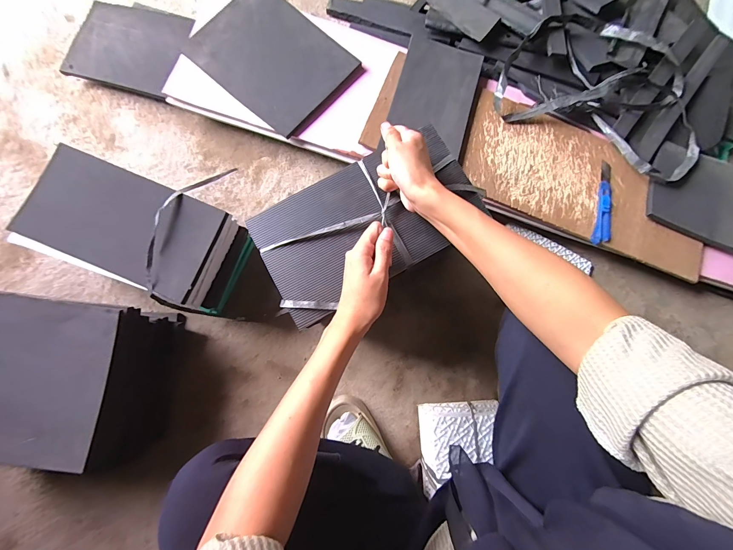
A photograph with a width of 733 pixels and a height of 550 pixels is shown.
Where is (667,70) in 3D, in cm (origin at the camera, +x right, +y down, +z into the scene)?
(59.2, -40.1, 61.8)

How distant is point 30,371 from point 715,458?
705 mm

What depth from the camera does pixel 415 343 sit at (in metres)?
0.631

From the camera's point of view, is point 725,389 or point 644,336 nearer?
point 725,389

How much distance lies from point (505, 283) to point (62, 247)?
2.014 feet

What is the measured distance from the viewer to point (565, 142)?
637 millimetres

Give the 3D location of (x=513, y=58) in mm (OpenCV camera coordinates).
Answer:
(288, -426, 617)

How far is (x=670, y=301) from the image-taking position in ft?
2.175

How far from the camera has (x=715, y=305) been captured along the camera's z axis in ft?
2.198

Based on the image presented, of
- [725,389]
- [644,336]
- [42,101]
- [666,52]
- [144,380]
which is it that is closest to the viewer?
[725,389]

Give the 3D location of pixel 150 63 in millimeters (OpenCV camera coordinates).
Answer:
(-456, -446, 663)

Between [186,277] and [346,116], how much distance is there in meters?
0.421

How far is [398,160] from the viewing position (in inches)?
13.83

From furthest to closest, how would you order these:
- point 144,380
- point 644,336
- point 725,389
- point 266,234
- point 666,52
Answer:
point 666,52, point 144,380, point 266,234, point 644,336, point 725,389

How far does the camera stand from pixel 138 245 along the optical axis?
462mm

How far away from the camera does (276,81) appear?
62.4cm

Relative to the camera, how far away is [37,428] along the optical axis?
430 millimetres

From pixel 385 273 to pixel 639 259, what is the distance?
57.9 centimetres

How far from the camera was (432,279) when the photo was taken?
612 mm

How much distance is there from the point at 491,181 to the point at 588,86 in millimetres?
279

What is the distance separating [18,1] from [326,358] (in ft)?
3.736

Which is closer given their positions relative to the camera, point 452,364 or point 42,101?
point 452,364

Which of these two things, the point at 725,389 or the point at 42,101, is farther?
the point at 42,101
